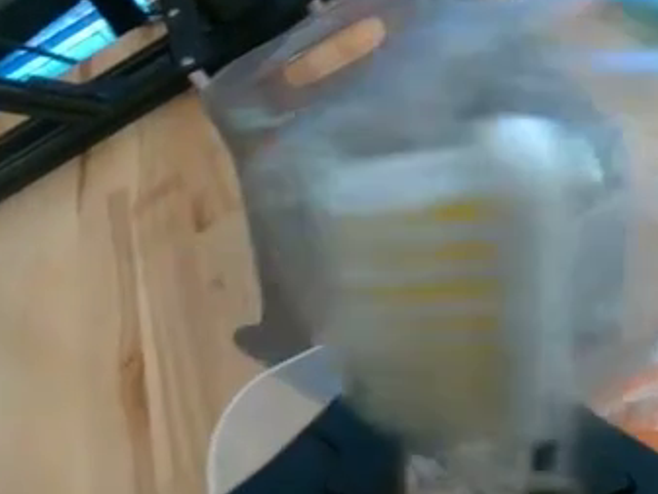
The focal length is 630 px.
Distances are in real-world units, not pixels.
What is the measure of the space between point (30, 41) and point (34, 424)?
55.4 centimetres

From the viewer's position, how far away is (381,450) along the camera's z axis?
0.066m

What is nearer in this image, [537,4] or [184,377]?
[184,377]

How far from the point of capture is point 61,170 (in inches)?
20.89

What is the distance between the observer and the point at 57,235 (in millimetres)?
466

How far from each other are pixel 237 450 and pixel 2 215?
16.61 inches

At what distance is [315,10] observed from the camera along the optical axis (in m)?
0.492

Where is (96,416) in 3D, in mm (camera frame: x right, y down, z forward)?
(-118, 87, 330)

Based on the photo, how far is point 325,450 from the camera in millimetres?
67

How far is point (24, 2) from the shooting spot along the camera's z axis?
0.737m

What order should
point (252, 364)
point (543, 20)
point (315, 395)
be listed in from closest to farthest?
point (315, 395), point (252, 364), point (543, 20)

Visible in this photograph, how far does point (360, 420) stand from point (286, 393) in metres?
0.118

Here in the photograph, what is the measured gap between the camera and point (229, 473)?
0.178 meters

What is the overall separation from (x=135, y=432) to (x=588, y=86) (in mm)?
285

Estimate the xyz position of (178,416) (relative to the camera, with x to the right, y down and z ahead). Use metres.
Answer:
(-0.071, 0.081, 0.305)

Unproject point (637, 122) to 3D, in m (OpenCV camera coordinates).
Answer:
(0.148, -0.060, 0.291)

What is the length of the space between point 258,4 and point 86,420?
1.090 feet

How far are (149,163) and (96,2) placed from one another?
0.410 meters

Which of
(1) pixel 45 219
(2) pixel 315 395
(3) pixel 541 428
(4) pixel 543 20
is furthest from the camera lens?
(1) pixel 45 219

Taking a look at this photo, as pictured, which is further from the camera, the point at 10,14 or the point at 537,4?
the point at 10,14

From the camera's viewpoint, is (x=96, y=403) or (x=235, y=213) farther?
(x=235, y=213)

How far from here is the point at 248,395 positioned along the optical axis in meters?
0.187

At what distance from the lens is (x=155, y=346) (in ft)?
1.128
